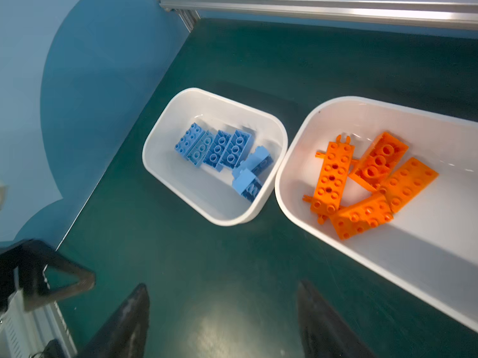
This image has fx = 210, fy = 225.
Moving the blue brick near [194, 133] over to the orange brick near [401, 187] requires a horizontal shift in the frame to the right.
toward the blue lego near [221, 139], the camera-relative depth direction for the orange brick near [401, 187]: farther
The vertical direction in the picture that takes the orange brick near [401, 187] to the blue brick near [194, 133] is up.
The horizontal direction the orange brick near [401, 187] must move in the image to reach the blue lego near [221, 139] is left.
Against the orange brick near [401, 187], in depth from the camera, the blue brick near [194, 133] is farther.
